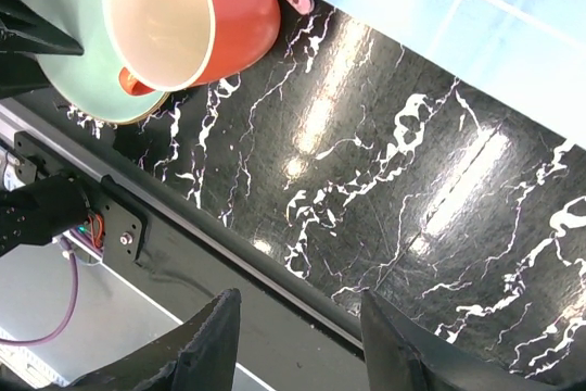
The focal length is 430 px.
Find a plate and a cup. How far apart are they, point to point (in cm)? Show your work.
Plate: pixel (86, 79), depth ≈ 40.6 cm
Cup: pixel (182, 32), depth ≈ 27.6 cm
Difference in the image plane ≈ 13.2 cm
Depth difference = 40.6 - 27.6 = 13.0 cm
Straight-line distance = √(difference in the image plane² + depth difference²) = √(13.2² + 13.0²) = 18.5 cm
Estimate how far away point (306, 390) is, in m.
0.480
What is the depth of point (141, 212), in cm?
47.4
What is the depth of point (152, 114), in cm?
41.0
